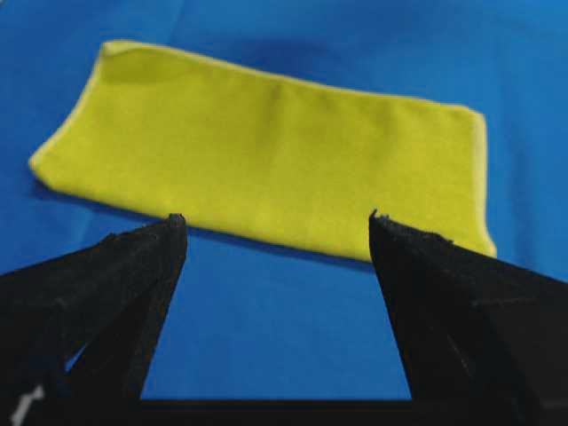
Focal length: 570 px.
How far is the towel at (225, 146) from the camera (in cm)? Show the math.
Actual span ≈ 28.1 cm
Endpoints: (69, 115), (485, 199)
Apparent span = √((485 - 69)² + (199 - 115)²) = 424 px
Distance = focal length · actual span / apparent span = 570 · 28.1 / 424 = 37.8 cm
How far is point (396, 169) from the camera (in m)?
0.363
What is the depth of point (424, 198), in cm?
35.0
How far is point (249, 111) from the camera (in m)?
0.392
